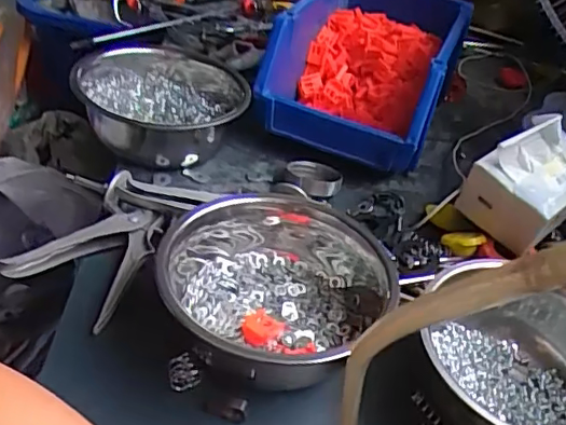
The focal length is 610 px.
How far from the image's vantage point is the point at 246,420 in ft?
1.49

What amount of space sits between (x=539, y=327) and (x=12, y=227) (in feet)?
2.21

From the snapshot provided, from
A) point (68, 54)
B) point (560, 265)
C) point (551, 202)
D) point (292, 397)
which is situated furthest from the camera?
point (68, 54)

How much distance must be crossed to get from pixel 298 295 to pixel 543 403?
23.4 cm

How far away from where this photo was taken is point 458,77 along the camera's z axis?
978 millimetres

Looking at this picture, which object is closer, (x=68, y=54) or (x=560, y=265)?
(x=560, y=265)

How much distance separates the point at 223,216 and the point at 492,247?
269mm

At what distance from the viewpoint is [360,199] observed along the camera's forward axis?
2.347 feet

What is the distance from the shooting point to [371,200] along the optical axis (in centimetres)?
70.8

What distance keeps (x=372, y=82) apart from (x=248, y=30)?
21.5 centimetres

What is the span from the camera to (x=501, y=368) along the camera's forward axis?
1.714 ft

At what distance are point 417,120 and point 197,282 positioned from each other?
302 millimetres

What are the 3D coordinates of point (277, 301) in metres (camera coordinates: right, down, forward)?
(-0.004, 0.079, 0.542)

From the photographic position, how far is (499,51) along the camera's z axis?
3.656ft

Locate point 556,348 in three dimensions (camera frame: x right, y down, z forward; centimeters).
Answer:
(23.8, 11.9, 50.6)

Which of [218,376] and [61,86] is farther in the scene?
[61,86]

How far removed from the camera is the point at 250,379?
461 millimetres

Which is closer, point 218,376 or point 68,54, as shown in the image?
point 218,376

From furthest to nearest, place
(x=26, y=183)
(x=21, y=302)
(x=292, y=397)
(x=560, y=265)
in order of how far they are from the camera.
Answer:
(x=21, y=302)
(x=26, y=183)
(x=292, y=397)
(x=560, y=265)

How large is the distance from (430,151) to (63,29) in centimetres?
107.7

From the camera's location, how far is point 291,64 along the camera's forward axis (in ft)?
3.02

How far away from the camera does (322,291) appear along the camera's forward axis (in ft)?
1.84

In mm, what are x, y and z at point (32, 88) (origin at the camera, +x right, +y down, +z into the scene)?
(-625, -310, 1612)
